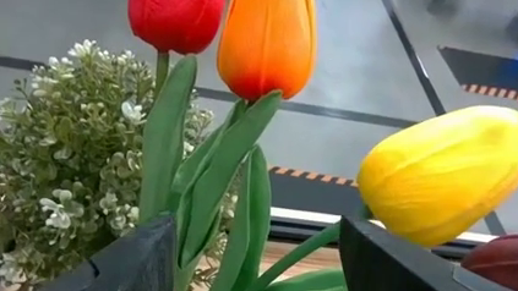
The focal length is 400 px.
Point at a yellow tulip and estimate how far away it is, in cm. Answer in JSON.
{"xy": [450, 166], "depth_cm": 10.0}
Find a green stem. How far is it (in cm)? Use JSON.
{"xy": [164, 58], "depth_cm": 14.7}
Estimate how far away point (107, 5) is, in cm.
228.5
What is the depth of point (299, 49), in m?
0.122
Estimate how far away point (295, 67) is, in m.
0.124
